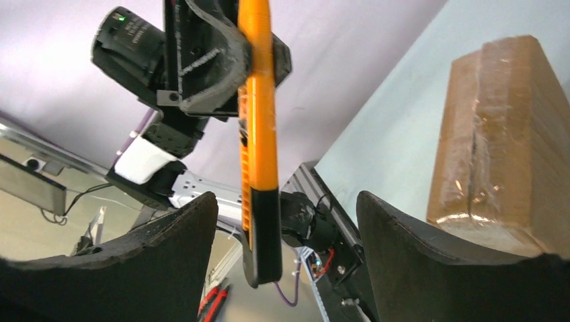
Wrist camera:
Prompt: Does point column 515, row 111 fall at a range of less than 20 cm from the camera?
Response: no

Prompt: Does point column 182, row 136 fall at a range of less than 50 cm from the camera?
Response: yes

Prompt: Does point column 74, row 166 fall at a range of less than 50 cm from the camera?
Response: no

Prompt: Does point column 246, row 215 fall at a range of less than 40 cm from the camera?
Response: yes

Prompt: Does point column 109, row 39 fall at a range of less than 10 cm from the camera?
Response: no

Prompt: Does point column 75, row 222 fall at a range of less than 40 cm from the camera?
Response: no

